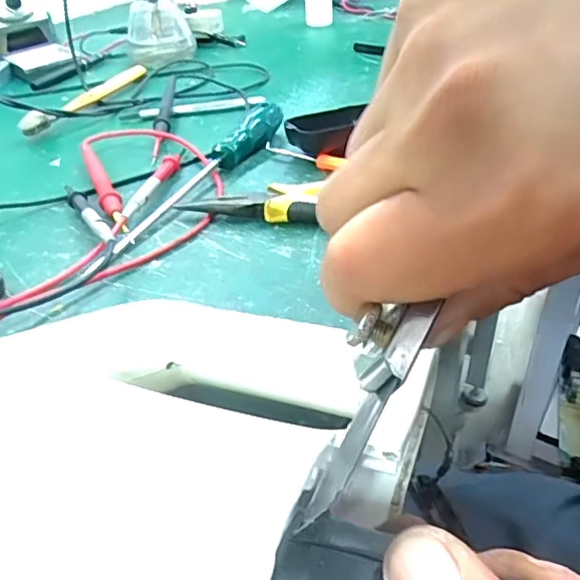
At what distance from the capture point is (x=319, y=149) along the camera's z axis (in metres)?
0.407

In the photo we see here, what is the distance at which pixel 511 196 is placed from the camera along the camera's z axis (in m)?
0.109

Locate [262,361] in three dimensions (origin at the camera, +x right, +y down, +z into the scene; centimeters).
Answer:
(-1.1, 2.8, 22.3)

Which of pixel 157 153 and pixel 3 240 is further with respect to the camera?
pixel 157 153

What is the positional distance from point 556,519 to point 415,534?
35.1 cm

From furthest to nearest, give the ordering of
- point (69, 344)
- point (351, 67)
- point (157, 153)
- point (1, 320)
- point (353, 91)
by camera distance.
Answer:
point (351, 67) → point (353, 91) → point (157, 153) → point (1, 320) → point (69, 344)

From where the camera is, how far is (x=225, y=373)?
8.79 inches

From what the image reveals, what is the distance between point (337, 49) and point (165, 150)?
32.0 cm

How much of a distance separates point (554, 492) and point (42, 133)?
1.714 feet

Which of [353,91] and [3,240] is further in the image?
[353,91]

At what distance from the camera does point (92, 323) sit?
0.220 metres

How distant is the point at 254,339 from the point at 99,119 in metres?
0.385

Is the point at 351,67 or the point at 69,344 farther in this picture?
the point at 351,67

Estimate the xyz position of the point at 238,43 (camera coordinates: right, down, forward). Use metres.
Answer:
(-0.067, -0.318, 0.727)

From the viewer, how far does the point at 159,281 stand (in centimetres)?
31.4

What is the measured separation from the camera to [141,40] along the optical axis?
0.691 metres

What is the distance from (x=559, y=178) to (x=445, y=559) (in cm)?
7.9

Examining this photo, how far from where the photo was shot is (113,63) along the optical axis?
711 mm

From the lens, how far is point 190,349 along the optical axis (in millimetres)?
227

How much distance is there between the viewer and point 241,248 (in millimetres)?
336

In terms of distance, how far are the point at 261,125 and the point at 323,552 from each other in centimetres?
36.0

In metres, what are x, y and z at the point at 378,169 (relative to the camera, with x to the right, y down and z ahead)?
(0.021, -0.028, 0.132)

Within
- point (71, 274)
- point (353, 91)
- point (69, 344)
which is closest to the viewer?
point (69, 344)
